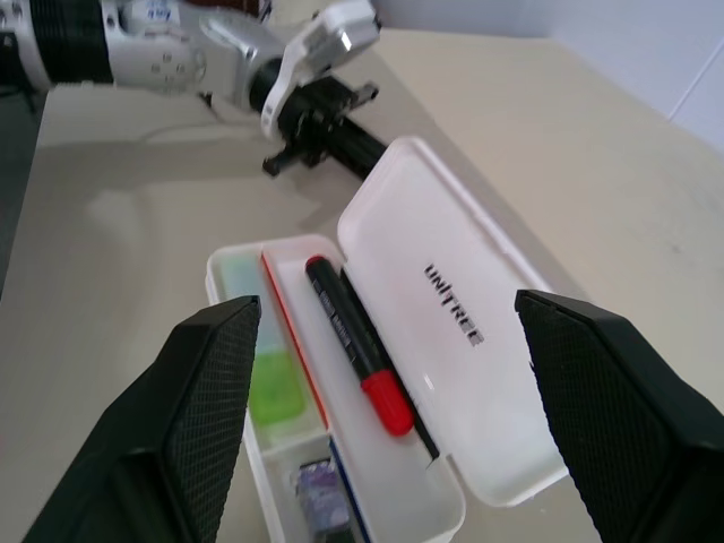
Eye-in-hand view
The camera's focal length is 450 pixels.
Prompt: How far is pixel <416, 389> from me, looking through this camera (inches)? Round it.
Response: 9in.

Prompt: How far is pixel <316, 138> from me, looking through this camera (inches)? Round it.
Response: 13in.

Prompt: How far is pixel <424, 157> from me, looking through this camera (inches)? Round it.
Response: 9in.

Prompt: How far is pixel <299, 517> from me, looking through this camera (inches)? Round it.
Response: 8in.

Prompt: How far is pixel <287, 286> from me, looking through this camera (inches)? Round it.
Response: 11in.

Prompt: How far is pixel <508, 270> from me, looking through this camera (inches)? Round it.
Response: 8in.

